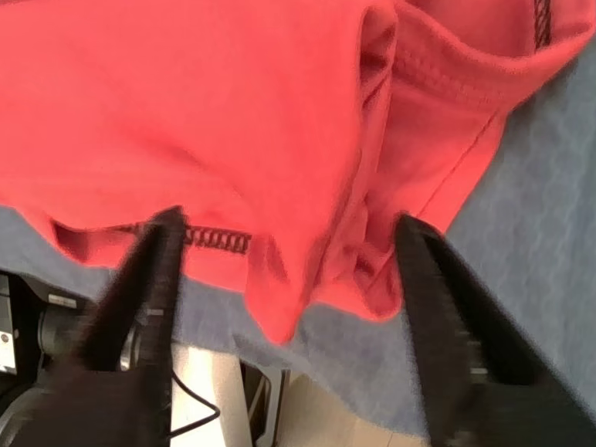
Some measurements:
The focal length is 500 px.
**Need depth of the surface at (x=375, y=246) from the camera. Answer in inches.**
I'd say 6.1 in.

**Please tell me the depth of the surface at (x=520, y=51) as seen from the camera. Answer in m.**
Around 0.134 m.

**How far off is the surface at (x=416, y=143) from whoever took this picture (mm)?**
Looks like 146 mm.

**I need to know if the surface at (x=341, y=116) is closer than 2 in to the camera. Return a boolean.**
false

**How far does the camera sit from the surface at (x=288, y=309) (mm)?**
Approximately 148 mm.

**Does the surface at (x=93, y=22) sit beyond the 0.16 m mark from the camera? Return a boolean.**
false

